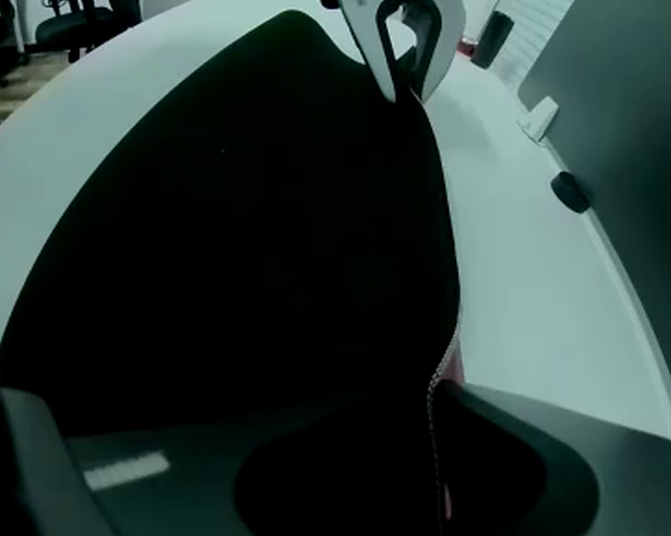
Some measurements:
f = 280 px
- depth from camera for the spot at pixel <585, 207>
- Its depth is about 215 mm.
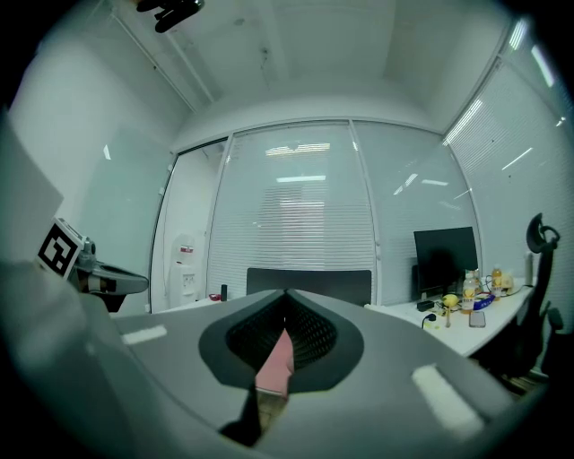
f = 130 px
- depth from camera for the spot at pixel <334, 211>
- Its depth is about 905 mm.
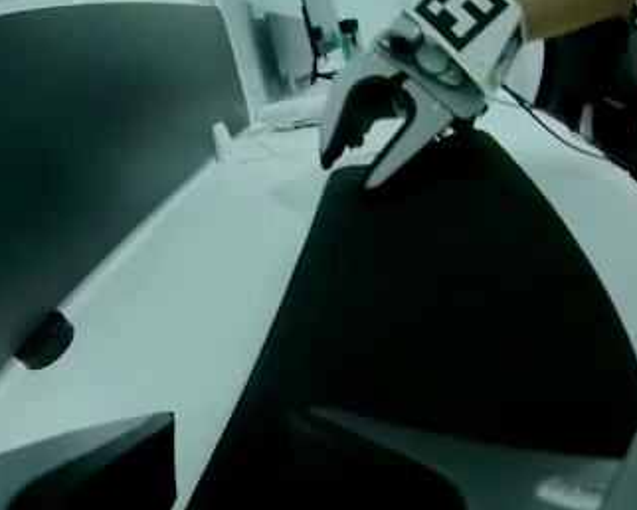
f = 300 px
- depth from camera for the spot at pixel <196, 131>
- Its depth is about 396 mm.
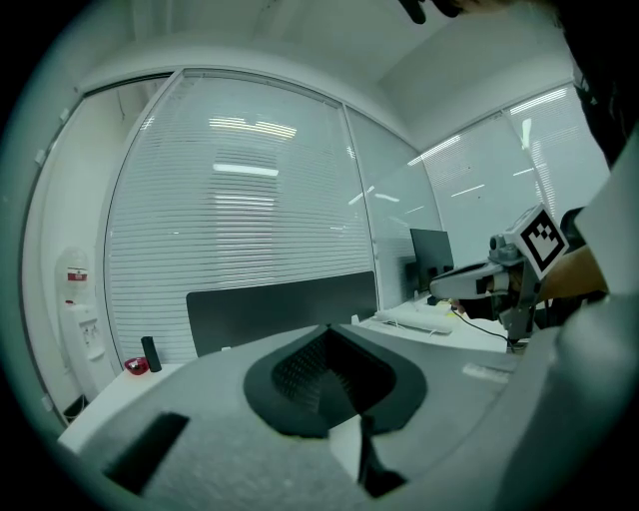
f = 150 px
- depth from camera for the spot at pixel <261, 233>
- Its depth is about 557 mm.
